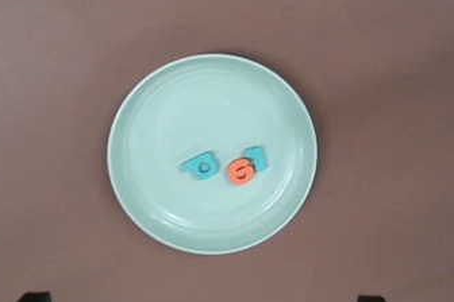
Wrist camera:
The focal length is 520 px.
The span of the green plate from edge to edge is 199 millimeters.
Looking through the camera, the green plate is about 516 millimeters away.
